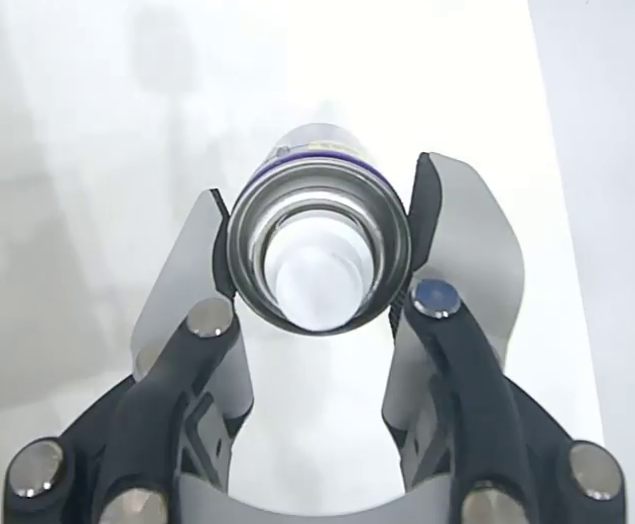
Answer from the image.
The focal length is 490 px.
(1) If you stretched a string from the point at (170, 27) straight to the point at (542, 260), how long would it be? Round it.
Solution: In the real scene, the point at (170, 27) and the point at (542, 260) are separated by 9 inches, point to point.
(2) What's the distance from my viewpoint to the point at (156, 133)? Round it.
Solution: From the look of it, the point at (156, 133) is 9 inches from the camera.
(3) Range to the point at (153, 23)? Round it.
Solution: The camera sees the point at (153, 23) at a depth of 9 inches.
